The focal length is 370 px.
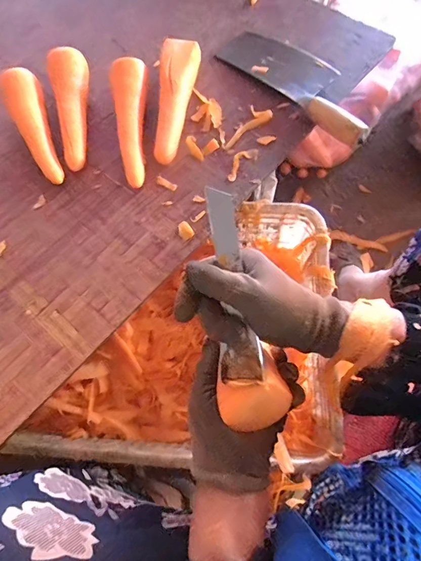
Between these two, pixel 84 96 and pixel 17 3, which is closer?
pixel 84 96

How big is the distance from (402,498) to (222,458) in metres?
0.138

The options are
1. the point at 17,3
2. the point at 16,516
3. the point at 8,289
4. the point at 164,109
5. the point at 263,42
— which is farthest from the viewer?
the point at 17,3

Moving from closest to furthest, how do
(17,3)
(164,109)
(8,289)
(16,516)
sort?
1. (16,516)
2. (8,289)
3. (164,109)
4. (17,3)

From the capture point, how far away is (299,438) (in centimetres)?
51.7

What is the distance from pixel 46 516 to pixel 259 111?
20.43 inches

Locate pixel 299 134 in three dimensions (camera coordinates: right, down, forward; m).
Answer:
(0.118, -0.192, 0.491)

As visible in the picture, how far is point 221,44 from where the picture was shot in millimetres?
567

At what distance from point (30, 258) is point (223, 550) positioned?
0.370 meters

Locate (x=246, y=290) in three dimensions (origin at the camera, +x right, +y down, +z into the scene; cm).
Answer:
(2.9, 0.8, 29.4)

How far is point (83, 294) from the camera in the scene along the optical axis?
0.436 meters

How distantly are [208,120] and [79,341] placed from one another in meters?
0.338

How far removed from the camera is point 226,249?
314mm

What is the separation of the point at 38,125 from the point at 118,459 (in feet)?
1.461

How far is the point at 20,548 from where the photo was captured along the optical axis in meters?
0.288

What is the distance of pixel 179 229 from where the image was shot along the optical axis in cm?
46.0

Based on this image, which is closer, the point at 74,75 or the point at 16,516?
the point at 16,516

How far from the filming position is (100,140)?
524 millimetres

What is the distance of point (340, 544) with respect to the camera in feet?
0.882

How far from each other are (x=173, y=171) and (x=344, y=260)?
1.442 ft

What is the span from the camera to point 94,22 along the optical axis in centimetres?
60.4

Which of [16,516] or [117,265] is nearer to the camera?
[16,516]

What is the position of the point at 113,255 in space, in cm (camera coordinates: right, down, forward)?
(-11.7, -3.0, 45.2)
